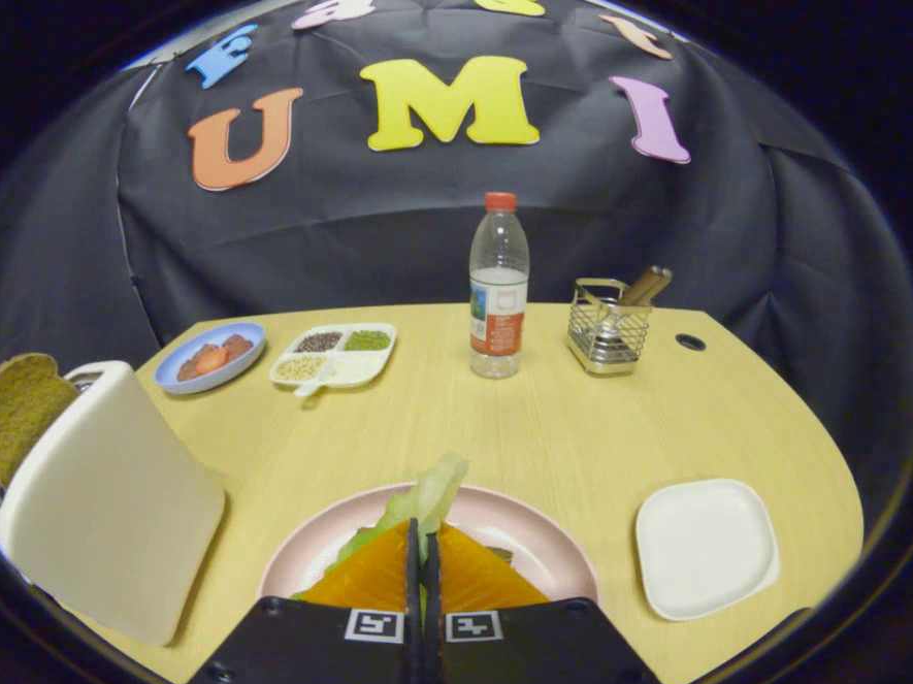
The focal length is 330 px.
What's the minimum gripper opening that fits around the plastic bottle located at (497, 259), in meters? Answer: roughly 0.058 meters
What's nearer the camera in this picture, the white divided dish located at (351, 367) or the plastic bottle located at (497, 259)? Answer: The nearer one is the plastic bottle.
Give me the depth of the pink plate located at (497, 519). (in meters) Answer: It's 0.206 meters away.
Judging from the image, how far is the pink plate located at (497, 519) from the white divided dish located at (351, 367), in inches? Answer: Best guess: 11.2 inches.
